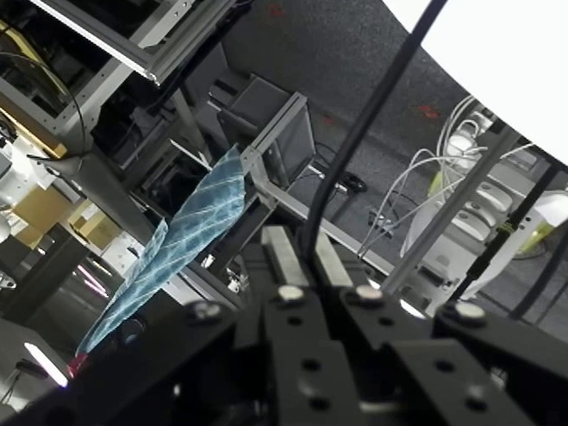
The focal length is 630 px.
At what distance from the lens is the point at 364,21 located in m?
3.412

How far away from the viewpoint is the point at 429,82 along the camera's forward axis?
3.222 metres

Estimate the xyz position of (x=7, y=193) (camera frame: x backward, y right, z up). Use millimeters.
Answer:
(-3192, -1482, 103)

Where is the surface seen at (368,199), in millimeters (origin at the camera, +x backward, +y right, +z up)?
(-5385, 685, 114)

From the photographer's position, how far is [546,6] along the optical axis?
2.600 feet

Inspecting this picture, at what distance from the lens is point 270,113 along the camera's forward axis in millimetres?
4775

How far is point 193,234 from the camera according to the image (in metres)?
1.790

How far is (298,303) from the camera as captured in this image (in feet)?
0.396

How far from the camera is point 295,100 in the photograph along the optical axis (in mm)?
4742

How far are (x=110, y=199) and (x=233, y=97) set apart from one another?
1.838 meters

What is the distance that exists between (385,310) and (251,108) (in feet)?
15.621

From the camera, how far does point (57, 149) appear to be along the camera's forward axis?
2.712 m

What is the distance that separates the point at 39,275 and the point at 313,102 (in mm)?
3121

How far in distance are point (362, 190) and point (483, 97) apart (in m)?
4.260

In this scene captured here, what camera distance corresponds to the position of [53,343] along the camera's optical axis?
6.085 metres

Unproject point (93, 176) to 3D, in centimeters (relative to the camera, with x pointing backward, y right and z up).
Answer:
(-326.1, -102.3, 19.7)
